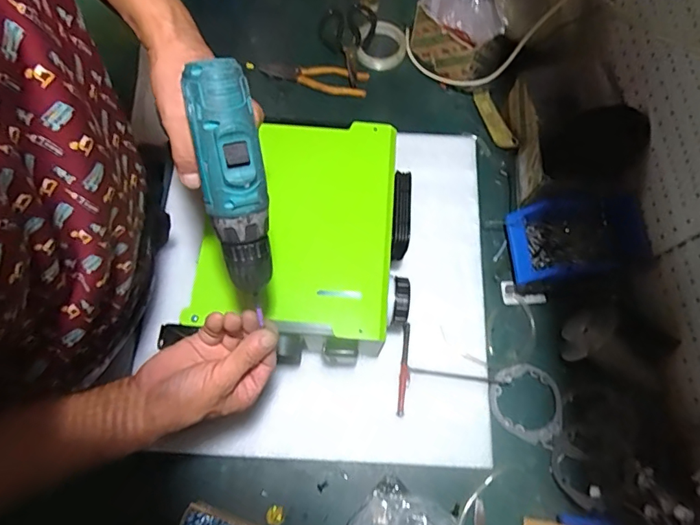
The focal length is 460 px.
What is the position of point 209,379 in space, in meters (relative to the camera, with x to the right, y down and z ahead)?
(-0.122, 0.102, 0.399)

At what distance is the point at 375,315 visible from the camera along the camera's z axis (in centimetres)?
54.6

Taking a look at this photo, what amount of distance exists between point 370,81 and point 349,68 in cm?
4.6

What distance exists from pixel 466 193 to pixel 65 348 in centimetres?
60.3

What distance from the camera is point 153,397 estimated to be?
1.300 feet

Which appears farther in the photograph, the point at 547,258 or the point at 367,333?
the point at 547,258

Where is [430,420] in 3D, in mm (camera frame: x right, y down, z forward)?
(110, 219, 634)

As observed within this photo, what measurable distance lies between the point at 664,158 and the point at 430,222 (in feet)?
1.10

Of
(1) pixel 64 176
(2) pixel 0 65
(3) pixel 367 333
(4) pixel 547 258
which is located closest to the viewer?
(2) pixel 0 65

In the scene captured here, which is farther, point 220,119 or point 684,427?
point 684,427

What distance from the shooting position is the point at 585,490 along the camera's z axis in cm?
58.5

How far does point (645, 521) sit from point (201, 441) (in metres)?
0.55

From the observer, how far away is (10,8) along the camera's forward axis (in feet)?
0.79

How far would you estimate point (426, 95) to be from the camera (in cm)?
83.2

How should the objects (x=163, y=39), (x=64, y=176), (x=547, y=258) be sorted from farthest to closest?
(x=547, y=258) → (x=163, y=39) → (x=64, y=176)

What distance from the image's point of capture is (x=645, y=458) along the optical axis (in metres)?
0.60

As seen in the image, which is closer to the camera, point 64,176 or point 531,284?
point 64,176

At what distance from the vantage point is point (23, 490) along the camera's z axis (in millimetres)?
1247

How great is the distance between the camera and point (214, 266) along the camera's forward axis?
0.56 metres

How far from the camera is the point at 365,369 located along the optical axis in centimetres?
65.9

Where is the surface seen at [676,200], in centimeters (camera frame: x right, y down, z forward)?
(44.0, -8.3, 61.9)

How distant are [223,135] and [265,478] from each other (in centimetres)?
47.1

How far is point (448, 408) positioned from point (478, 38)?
0.59m
